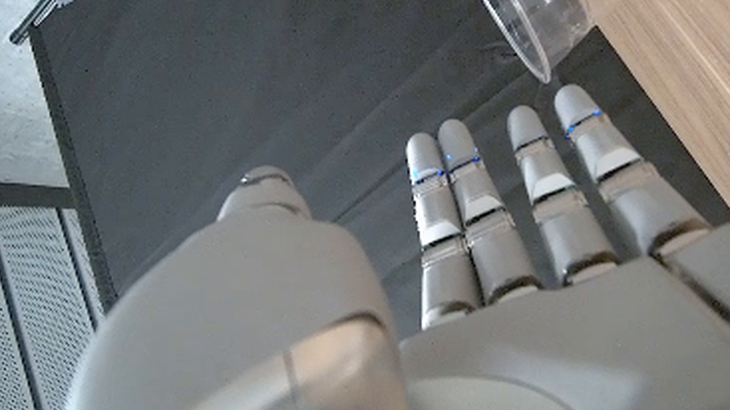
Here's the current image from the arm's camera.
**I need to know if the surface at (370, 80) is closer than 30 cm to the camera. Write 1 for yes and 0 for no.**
0

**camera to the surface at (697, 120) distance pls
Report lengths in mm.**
363 mm

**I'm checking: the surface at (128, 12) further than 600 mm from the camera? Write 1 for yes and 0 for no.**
1

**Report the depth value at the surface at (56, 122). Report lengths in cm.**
97.9 cm

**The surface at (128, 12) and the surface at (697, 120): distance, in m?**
0.964 m

